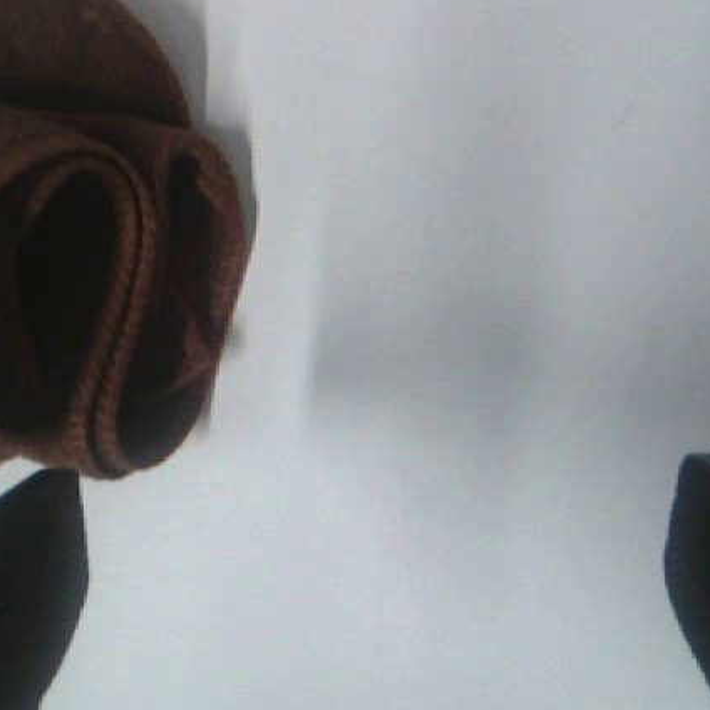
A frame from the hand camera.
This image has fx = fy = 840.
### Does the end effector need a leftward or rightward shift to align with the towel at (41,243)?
Left.

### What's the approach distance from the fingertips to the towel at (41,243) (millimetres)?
About 48 mm.

